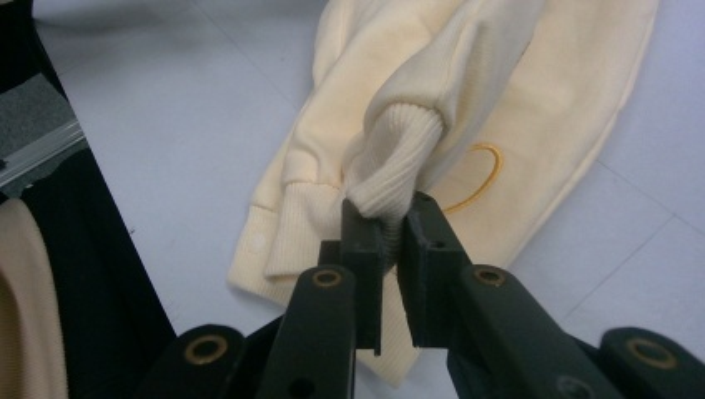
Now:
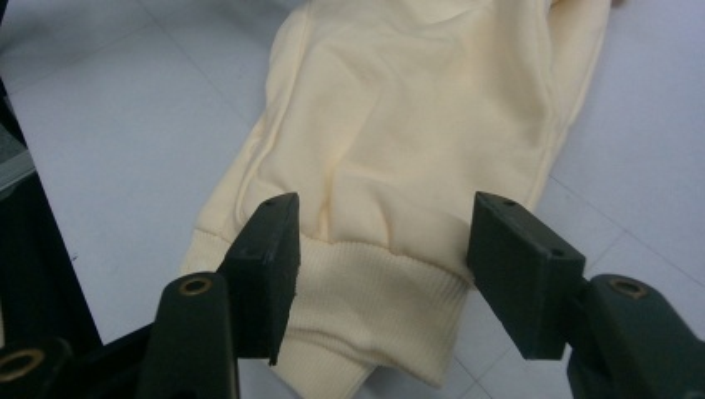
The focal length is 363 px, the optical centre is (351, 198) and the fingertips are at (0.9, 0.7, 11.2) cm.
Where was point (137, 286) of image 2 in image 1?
[194, 259]
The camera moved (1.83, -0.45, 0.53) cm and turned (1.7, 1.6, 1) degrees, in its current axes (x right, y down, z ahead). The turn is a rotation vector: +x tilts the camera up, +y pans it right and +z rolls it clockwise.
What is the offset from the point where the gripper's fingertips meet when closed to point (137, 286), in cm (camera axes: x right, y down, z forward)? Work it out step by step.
Match in image 1: (194, 259)
Lens distortion: small
With the camera's turn undone = (194, 259) rotated by (-1.7, -1.6, -1) degrees = (182, 274)
Shift in x = 182 − 137 = 45 px
Pixels from centre = 182 − 351 = -169 px
Depth = (focal length × move right − pixels from centre × move ahead) / shift = (363 × 1.83 − (-169) × 0.53) / 45 = (664.29 − (-89.57)) / 45 = 753.86 / 45 = 16.8 cm
Right of the camera = (x − centre x) × depth / focal length = (137 − 351) × 16.8 / 363 = -9.9 cm
Down from the camera = (y − centre y) × depth / focal length = (286 − 198) × 16.8 / 363 = 4.1 cm
Offset = (right, down, depth) − fingertips = (-9.9, 4.1, 16.8) − (0.9, 0.7, 11.2) = (-10.8, 3.4, 5.6) cm
Would closing now pinch that exact spot? no
